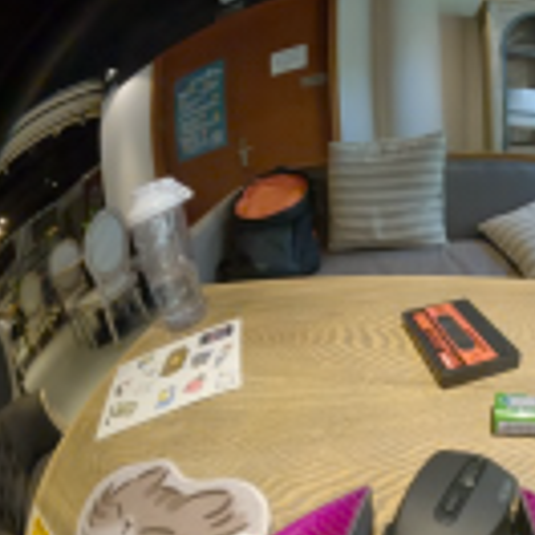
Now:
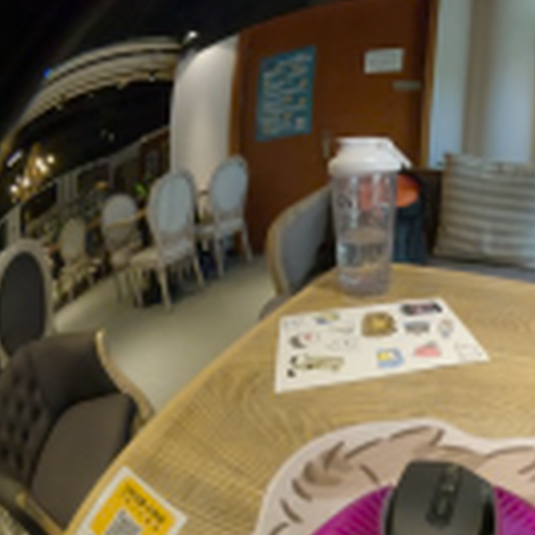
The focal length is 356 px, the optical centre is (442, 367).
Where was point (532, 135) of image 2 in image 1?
[444, 107]
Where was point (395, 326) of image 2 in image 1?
[185, 360]
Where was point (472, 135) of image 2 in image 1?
[382, 118]
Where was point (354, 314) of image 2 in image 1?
[163, 352]
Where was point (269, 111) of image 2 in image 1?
[187, 131]
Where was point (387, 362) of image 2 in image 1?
[162, 402]
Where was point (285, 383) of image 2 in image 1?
[102, 431]
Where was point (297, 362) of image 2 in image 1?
[113, 410]
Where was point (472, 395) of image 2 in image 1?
[205, 431]
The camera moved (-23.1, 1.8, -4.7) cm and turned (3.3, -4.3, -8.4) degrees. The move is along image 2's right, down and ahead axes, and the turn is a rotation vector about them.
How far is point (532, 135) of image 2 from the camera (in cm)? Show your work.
In image 1: (444, 107)
Lens distortion: too large to triangulate
Depth by eye ≈ 209.9 cm
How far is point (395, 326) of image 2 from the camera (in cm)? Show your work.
In image 1: (185, 360)
Lens distortion: too large to triangulate
Depth by eye ≈ 42.7 cm
